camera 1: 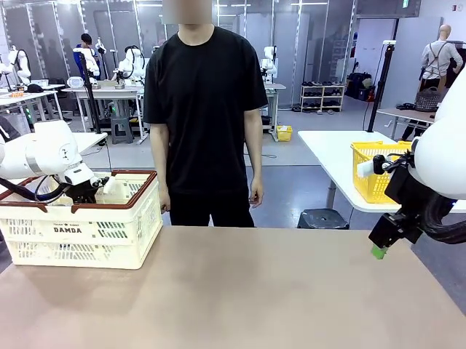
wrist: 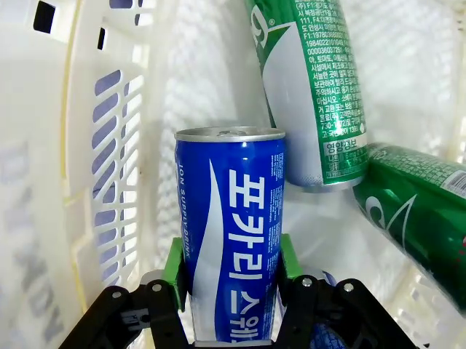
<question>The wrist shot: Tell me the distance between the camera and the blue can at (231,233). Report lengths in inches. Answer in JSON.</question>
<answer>{"answer_in": 4.3}</answer>
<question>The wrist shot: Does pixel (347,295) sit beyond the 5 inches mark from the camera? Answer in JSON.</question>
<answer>{"answer": false}</answer>
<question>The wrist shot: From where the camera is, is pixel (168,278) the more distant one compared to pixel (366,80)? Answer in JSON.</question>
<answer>{"answer": false}</answer>
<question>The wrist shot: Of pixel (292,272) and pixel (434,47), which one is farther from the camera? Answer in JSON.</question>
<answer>{"answer": "pixel (434,47)"}</answer>
